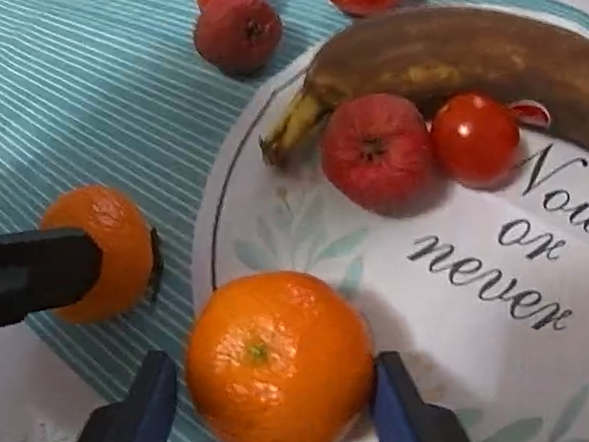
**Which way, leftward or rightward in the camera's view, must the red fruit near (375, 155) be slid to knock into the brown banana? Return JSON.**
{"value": "rightward"}

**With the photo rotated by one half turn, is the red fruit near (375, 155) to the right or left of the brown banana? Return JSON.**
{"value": "right"}

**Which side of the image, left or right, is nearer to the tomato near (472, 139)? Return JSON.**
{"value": "right"}

